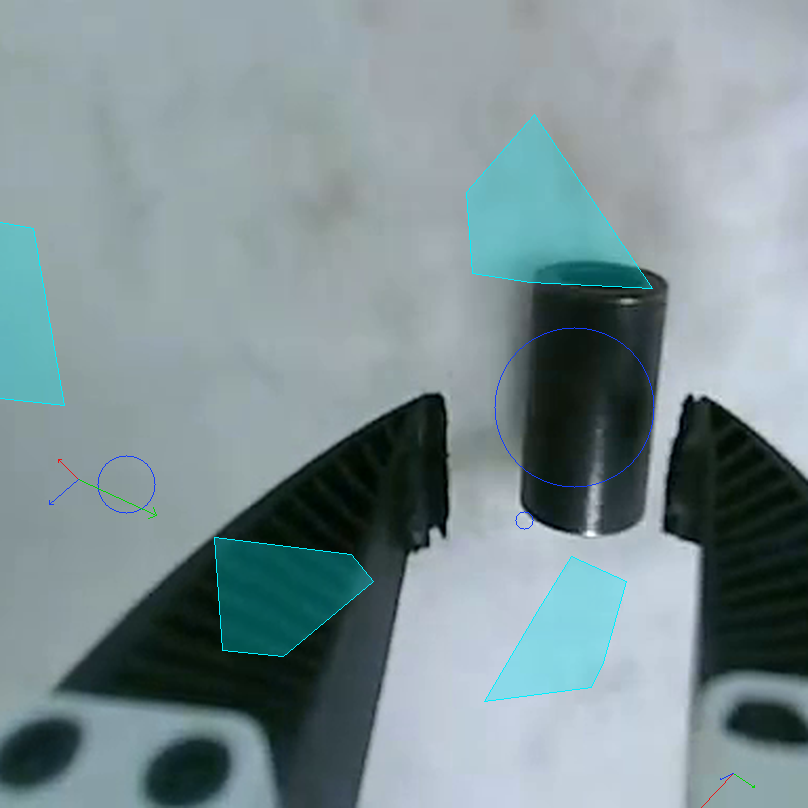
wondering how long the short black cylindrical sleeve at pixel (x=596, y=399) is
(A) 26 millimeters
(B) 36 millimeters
(B) 36 millimeters
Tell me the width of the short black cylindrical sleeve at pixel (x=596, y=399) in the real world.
17 millimeters.
